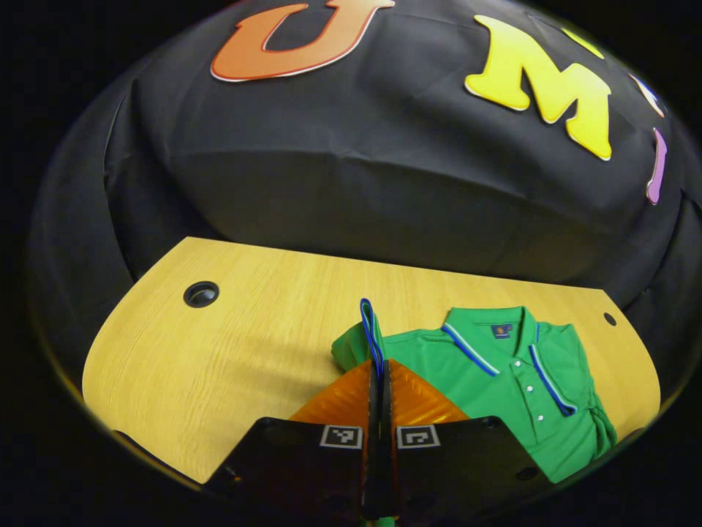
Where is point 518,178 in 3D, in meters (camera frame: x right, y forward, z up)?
(0.246, 0.266, 0.152)

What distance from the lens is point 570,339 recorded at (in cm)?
22.2

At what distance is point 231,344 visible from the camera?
8.02 inches

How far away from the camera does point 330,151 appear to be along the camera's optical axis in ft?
0.94

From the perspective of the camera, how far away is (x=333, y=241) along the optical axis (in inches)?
14.62

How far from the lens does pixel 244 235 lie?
374 mm

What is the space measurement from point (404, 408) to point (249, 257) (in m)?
0.33

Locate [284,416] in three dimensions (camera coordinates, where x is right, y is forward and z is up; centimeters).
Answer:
(-6.0, 14.7, -13.8)

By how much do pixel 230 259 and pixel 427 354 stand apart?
1.025 feet

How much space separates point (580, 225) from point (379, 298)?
0.43m

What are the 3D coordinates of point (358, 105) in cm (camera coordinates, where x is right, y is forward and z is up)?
(0.0, 24.6, 24.0)

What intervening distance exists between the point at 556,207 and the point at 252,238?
1.747 feet

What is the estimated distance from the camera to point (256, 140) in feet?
0.91

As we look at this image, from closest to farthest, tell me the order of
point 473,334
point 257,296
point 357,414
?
point 357,414, point 473,334, point 257,296

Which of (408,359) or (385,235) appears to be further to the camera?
(385,235)

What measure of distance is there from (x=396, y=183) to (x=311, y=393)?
0.30 m

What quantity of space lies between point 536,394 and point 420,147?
38.3 cm

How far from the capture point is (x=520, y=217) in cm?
30.4

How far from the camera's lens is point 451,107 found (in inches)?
9.04

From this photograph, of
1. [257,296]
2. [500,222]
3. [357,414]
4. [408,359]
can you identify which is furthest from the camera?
[500,222]

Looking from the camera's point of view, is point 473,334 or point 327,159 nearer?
point 473,334

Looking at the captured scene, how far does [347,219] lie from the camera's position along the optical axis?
345mm
